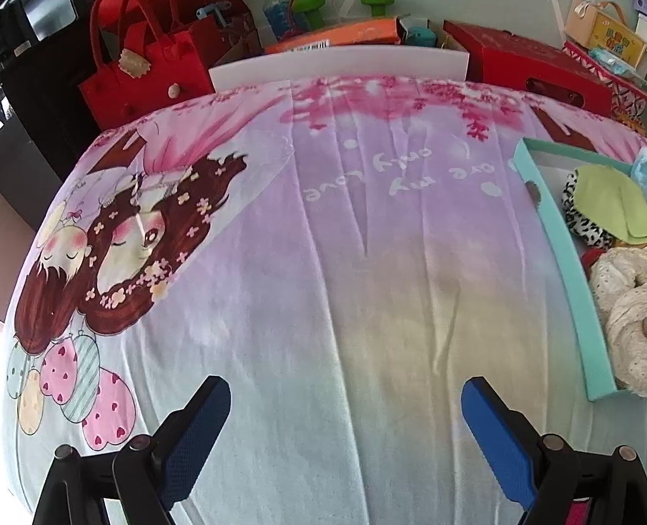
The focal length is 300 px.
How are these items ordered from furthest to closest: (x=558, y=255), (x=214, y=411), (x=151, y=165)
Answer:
(x=151, y=165)
(x=558, y=255)
(x=214, y=411)

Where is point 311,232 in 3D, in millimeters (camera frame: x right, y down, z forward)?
(-8, -21, 211)

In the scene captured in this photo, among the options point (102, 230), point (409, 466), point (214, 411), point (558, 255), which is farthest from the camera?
point (102, 230)

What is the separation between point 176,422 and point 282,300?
11.4 centimetres

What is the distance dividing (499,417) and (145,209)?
31.1 cm

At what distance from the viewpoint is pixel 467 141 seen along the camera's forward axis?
261 millimetres

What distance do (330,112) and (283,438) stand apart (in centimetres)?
30.9

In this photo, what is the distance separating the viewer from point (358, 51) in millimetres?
366

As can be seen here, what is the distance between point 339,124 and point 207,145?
145 millimetres

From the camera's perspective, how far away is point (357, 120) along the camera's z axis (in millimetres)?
293

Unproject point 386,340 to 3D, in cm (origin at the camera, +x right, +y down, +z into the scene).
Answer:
(3.5, 4.3, 16.3)

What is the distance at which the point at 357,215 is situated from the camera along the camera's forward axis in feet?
0.710

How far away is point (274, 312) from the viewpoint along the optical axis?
0.594 feet

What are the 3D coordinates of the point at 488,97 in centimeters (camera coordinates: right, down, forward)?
(21.2, -22.9, 31.7)

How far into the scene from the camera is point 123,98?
1.387 ft

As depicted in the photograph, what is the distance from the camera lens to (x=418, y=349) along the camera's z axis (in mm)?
158

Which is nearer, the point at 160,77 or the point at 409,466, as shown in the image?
the point at 409,466

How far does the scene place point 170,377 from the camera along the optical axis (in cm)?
16.5

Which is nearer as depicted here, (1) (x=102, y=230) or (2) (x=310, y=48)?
(1) (x=102, y=230)

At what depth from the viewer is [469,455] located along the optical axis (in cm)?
12.0

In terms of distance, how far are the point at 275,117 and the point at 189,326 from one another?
24.6 centimetres

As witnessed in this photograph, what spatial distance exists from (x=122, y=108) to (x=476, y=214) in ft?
2.034

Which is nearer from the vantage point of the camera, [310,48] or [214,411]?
[214,411]
